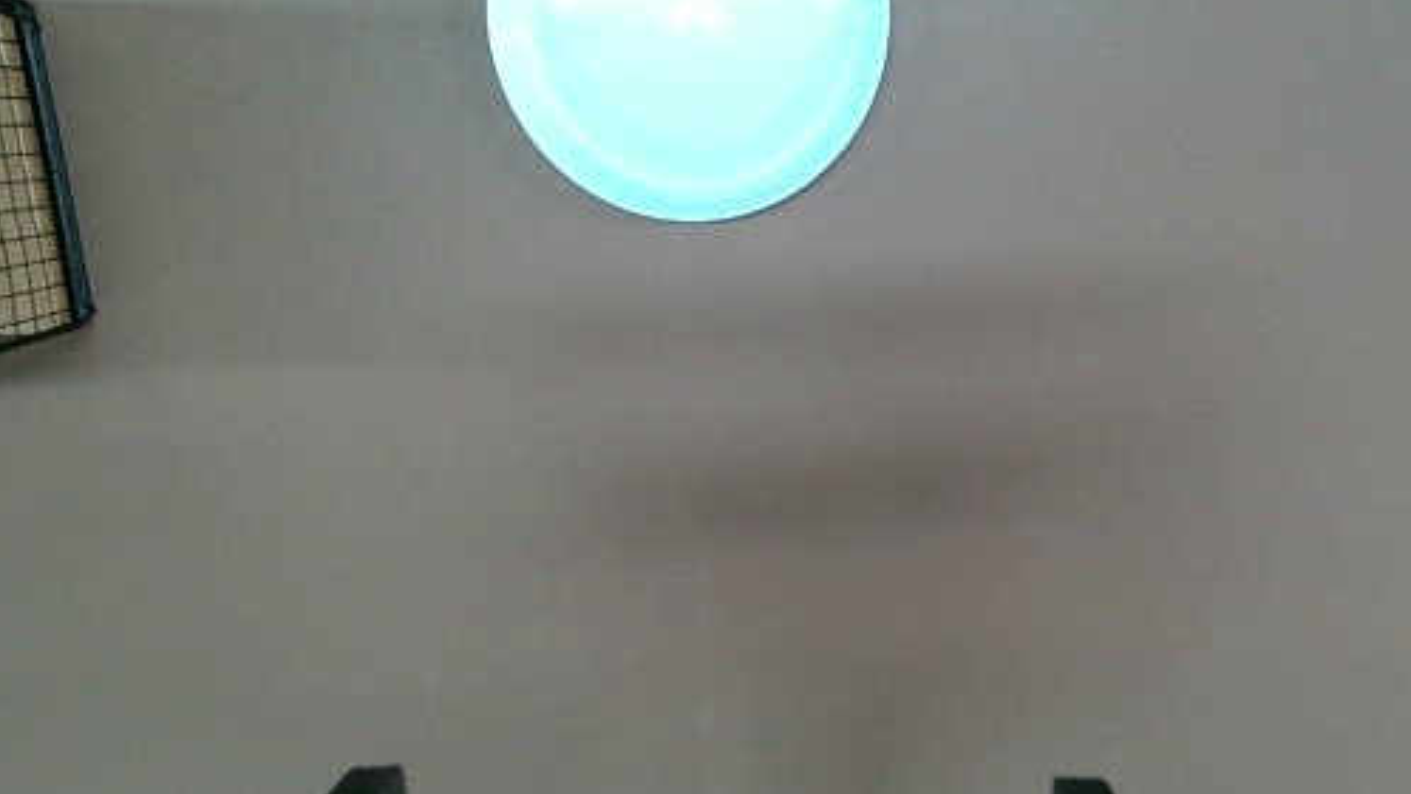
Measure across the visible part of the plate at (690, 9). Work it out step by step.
True size ≈ 18.5 cm
Opposite edges: (488, 9), (888, 9)
Apparent size = 888 - 488 = 400 px
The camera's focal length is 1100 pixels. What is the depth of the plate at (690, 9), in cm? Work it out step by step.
Distance from the camera = focal length · true size / apparent size = 1100 · 18.5 / 400 = 50.9 cm
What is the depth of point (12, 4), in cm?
50.5
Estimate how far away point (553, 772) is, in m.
0.628
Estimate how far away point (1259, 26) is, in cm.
51.9
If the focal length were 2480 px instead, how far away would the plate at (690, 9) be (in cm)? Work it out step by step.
Distance from the camera = focal length · true size / apparent size = 2480 · 18.5 / 400 = 114.7 cm
